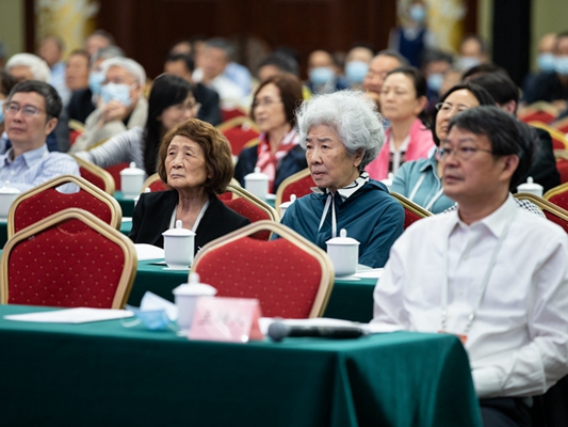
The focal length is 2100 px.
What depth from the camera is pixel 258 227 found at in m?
5.44

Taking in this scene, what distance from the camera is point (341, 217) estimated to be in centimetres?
680

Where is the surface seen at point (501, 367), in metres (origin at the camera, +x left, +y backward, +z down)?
(-0.49, -4.74, 0.35)

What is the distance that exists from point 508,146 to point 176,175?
8.01 feet

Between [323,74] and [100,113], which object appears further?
[323,74]

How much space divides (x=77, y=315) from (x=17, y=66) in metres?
10.3

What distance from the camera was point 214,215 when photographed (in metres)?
7.14

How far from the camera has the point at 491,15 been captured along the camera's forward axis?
2588 centimetres

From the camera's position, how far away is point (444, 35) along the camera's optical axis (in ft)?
86.0

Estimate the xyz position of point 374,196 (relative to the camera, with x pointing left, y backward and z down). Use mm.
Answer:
(-294, -6816, -54)

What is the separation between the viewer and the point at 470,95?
8.20m

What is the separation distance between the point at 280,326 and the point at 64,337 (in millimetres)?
527

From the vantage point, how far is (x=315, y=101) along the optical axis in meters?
6.80

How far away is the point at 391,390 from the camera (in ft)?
13.8

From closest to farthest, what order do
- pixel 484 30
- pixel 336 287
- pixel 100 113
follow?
1. pixel 336 287
2. pixel 100 113
3. pixel 484 30

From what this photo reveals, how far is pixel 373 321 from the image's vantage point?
16.6 feet

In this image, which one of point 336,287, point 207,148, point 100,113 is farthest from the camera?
point 100,113

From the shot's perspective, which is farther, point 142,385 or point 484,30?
point 484,30

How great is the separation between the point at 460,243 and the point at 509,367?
0.37 metres

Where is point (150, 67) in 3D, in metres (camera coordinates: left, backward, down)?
(1.69, -26.65, -1.85)

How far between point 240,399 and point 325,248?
260 cm

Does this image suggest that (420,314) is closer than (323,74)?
Yes

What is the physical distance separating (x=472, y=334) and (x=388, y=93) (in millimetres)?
6193
